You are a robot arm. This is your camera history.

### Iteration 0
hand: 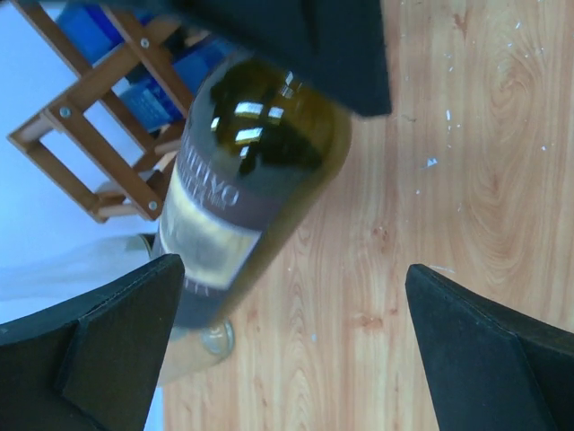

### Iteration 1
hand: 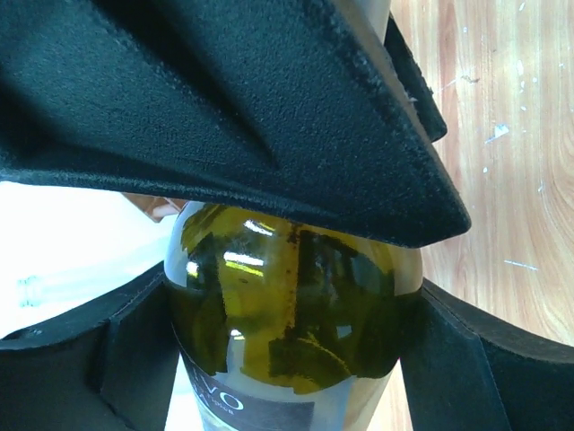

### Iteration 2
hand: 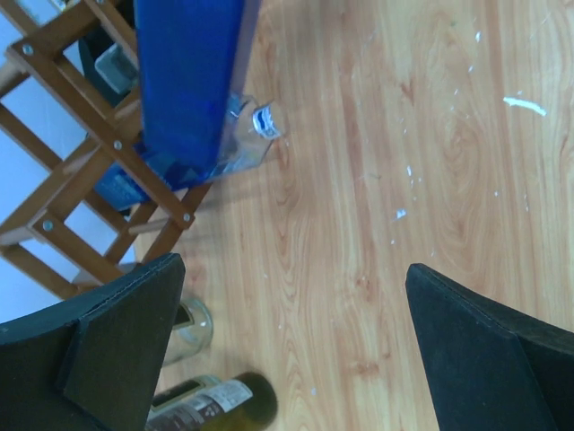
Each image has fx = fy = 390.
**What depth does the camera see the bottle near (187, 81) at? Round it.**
26 cm

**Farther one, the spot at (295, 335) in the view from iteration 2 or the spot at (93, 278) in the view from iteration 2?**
The spot at (295, 335) in the view from iteration 2

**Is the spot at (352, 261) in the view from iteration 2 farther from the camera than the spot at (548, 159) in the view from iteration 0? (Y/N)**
Y

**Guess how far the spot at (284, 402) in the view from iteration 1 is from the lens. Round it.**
10 cm

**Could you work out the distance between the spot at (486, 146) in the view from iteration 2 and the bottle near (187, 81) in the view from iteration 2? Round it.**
25 cm

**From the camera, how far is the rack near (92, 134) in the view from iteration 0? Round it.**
32 cm

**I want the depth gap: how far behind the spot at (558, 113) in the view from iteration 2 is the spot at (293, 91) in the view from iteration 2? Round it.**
16 cm

